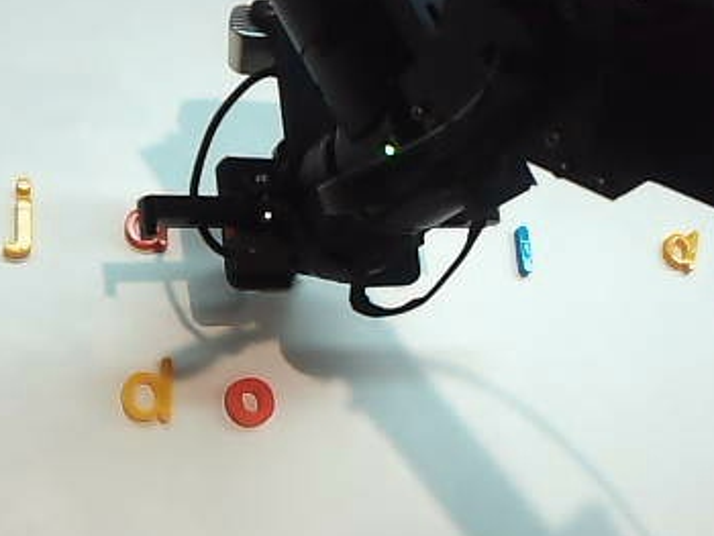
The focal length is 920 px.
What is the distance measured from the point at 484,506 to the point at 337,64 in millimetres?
276

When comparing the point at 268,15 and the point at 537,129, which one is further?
the point at 268,15

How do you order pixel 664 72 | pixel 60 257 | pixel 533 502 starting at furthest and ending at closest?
pixel 533 502
pixel 60 257
pixel 664 72

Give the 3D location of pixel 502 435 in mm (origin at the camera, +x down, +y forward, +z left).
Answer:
(93, 508, -81)

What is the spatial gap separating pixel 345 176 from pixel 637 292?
325mm

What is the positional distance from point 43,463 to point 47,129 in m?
0.176

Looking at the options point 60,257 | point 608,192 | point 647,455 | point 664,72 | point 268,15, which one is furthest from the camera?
point 647,455

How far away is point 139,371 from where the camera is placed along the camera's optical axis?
17.64 inches

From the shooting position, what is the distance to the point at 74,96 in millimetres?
500

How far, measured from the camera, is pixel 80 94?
1.647ft

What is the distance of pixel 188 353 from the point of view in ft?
1.512

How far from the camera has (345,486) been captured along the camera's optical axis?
1.515 feet

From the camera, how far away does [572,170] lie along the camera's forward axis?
24.6 centimetres

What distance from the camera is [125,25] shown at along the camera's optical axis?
532 millimetres

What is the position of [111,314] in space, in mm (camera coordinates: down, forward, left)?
(23, 455, 120)

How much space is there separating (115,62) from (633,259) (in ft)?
1.113

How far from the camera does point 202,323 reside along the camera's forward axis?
471mm

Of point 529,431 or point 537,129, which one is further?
point 529,431

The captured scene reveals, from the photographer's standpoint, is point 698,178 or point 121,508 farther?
point 121,508

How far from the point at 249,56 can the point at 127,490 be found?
0.673 ft

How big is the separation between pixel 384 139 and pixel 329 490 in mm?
220

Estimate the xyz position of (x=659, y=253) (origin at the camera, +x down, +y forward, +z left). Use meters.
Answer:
(-0.009, 0.612, -0.200)

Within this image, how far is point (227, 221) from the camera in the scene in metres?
0.394
